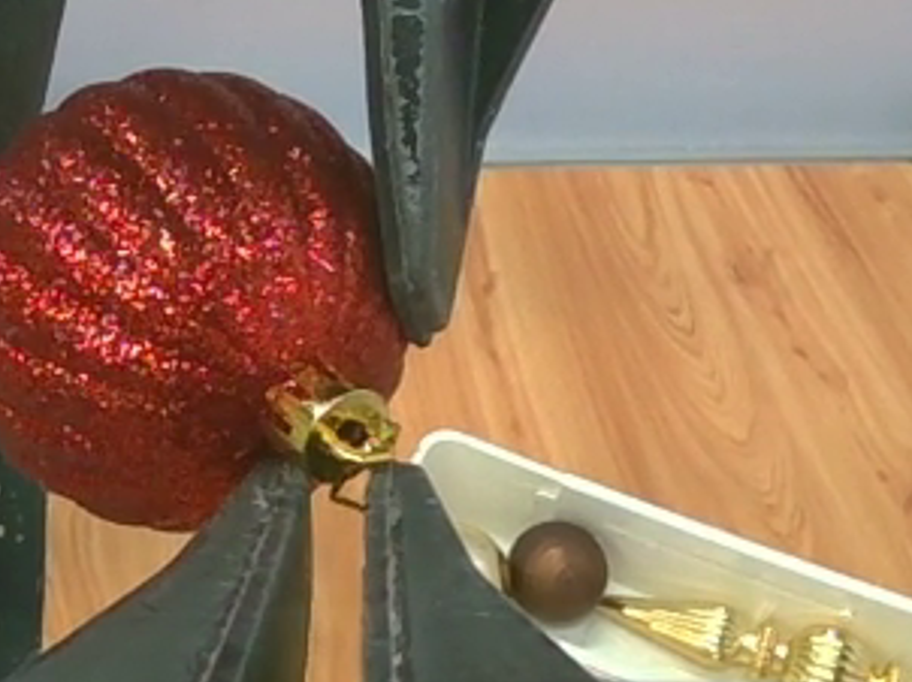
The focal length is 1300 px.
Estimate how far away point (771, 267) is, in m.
0.831
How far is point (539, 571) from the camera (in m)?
0.601
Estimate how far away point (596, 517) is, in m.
0.620
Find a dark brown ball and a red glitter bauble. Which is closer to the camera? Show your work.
Dark brown ball: pixel (557, 556), depth ≈ 60.3 cm
Red glitter bauble: pixel (164, 264), depth ≈ 14.2 cm
Depths: 14.2 < 60.3
Closer to the camera: red glitter bauble
